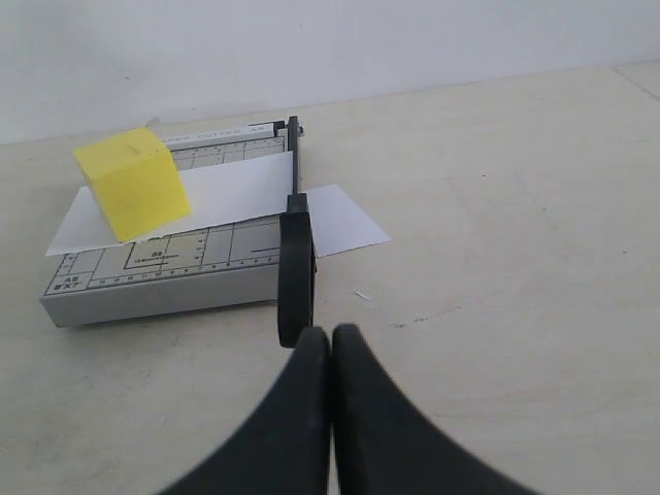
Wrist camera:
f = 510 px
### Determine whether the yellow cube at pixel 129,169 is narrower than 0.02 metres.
no

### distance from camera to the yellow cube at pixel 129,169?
I'd estimate 381 millimetres.

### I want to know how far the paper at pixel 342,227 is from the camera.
I'd say 449 millimetres.

